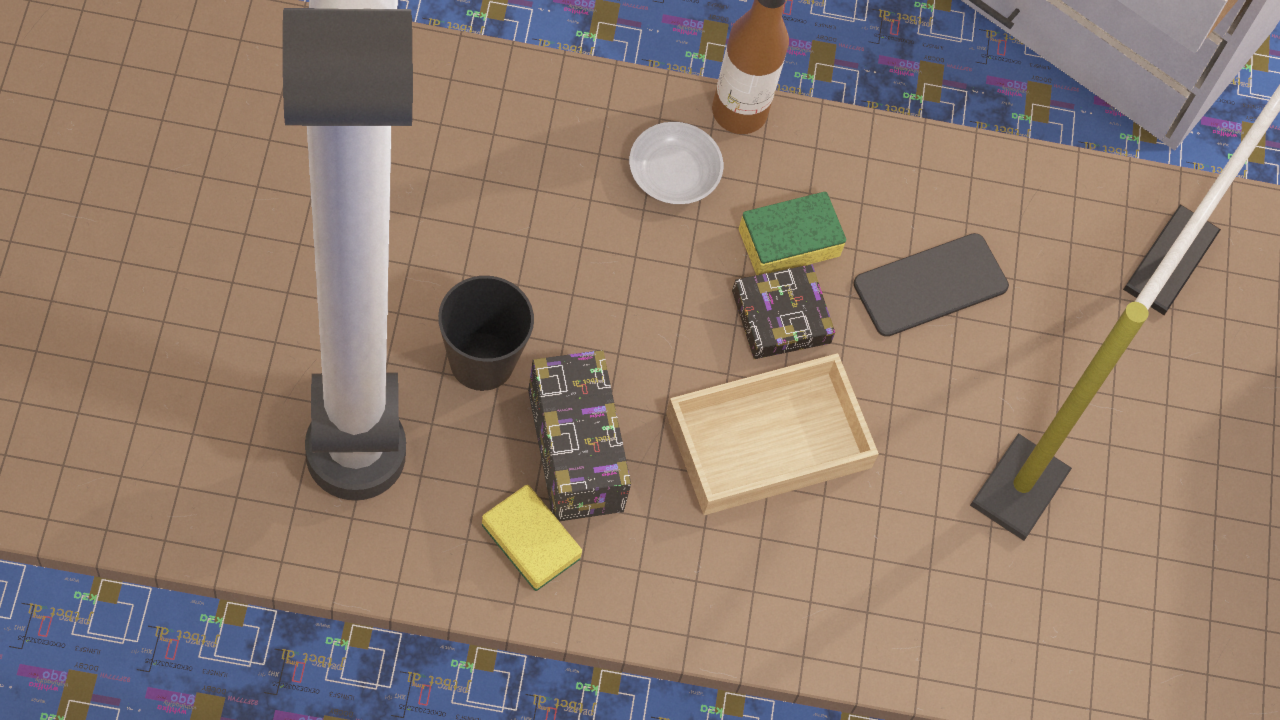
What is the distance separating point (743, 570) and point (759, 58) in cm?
51.0

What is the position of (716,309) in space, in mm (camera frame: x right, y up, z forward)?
(77, 51, 2370)

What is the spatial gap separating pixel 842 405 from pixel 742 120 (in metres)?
0.327

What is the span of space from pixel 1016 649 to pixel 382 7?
105.3 centimetres

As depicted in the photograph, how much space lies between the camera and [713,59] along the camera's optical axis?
3.537 meters

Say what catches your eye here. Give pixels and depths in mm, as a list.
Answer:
- box (783, 311): 2347 mm
- tray (771, 433): 2314 mm

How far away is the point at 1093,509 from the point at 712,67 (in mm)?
1390

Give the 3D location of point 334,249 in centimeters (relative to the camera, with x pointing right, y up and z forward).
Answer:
(-22.2, 8.0, 170.0)

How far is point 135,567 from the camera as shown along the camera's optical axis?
2.192m

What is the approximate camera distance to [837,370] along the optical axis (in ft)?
7.606

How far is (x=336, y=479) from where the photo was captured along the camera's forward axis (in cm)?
221.2

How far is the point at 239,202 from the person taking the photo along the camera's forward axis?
236.6 cm

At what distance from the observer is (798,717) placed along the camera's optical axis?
3111mm

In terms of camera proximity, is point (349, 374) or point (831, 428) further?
point (831, 428)

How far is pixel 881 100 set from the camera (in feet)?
11.604

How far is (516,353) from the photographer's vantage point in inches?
87.54

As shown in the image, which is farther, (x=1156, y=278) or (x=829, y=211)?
(x=829, y=211)
